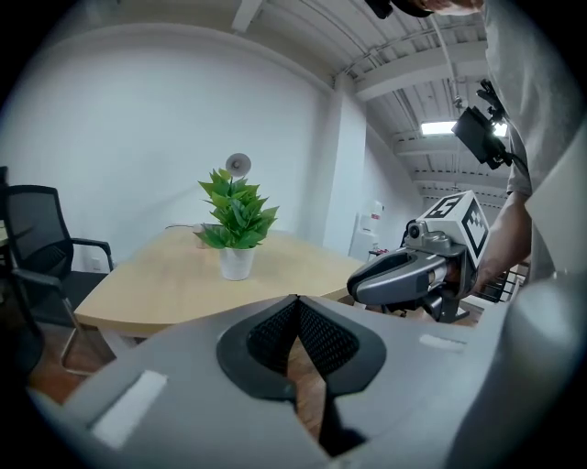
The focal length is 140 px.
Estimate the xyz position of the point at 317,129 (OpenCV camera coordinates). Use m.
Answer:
(0.264, -1.168, 1.346)

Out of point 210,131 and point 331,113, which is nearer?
point 210,131

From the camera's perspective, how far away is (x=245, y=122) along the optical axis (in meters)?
0.948

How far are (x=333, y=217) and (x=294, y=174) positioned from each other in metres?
0.591

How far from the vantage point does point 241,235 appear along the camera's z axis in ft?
1.068

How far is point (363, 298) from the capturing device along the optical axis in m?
0.120

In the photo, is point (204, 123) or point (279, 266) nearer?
point (279, 266)

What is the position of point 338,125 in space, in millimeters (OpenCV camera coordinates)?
(481, -1157, 1244)

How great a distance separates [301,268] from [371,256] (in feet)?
4.909

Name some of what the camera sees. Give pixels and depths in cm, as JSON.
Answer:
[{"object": "small white pot", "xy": [237, 264], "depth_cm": 33.3}]

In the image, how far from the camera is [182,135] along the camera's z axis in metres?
0.728

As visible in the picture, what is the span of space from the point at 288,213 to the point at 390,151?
2.728 metres

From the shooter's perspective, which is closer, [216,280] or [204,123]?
[216,280]

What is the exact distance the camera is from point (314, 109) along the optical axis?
125.6 centimetres

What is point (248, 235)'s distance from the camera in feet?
1.061

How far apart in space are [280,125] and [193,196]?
3.253 ft

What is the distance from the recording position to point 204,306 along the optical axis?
228 mm

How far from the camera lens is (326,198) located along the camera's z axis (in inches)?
54.19
